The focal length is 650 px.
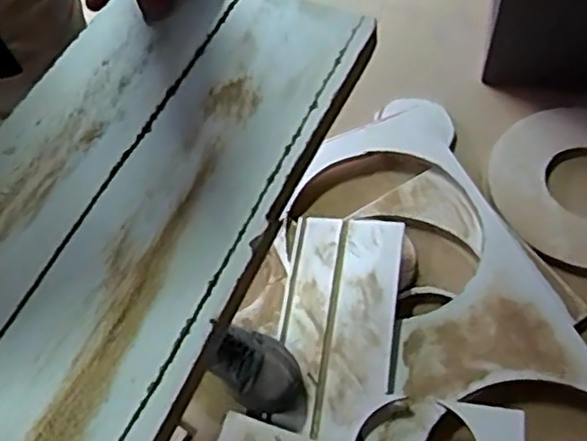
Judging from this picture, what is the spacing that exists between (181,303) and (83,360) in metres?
0.046

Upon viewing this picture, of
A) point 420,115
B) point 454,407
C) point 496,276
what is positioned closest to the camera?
point 454,407

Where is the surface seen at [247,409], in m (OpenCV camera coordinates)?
(-0.071, 0.292, 1.004)

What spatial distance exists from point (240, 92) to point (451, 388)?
78.2cm

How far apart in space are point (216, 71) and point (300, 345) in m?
0.748

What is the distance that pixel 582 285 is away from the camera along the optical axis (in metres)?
1.135

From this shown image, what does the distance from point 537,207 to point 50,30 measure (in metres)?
0.943

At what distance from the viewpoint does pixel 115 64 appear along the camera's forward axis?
36.0cm

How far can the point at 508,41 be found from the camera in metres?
1.214

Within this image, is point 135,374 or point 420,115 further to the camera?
point 420,115

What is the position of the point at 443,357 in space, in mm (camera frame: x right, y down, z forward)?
(239, 217, 1025)

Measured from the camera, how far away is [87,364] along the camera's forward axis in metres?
0.270

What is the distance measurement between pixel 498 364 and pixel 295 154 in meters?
0.792

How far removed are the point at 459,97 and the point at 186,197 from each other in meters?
1.306

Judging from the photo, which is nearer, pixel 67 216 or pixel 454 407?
pixel 67 216

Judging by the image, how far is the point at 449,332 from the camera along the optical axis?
104.9cm

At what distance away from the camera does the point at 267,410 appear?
1.001 m

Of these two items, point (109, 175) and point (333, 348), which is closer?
point (109, 175)

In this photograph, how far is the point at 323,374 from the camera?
39.83 inches

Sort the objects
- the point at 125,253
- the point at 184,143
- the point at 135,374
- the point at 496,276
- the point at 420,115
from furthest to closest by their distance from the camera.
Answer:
the point at 420,115 > the point at 496,276 > the point at 184,143 > the point at 125,253 > the point at 135,374

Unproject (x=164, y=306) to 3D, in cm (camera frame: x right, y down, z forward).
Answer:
(-5.5, 3.7, 28.1)

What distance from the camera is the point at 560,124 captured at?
1269mm

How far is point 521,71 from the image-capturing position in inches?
52.35
